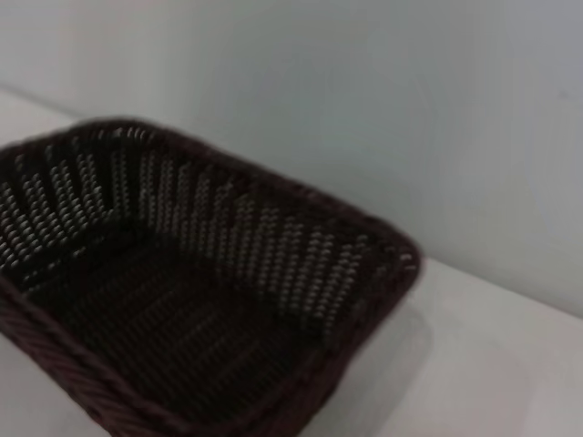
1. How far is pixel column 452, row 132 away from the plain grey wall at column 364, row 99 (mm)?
76 mm
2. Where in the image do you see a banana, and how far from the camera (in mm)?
This image doesn't seem to have a banana in it.
